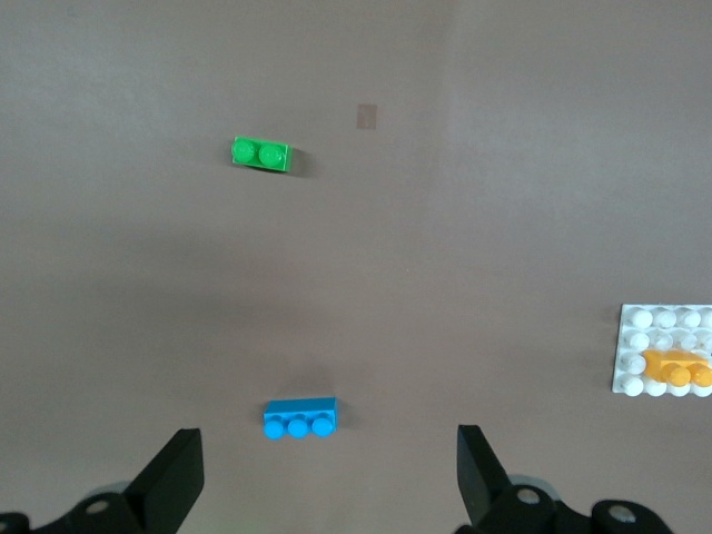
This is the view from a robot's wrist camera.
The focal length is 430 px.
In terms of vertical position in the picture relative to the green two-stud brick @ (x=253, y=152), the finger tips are further down.
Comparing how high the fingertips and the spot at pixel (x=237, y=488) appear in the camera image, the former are higher.
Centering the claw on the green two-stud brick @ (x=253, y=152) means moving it 0.113 m to the left and 0.170 m up.
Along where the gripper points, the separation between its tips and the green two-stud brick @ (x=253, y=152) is 0.349 m.
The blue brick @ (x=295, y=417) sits 0.578 m from the camera.
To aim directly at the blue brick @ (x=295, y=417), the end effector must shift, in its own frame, down.
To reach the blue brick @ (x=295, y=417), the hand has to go left.
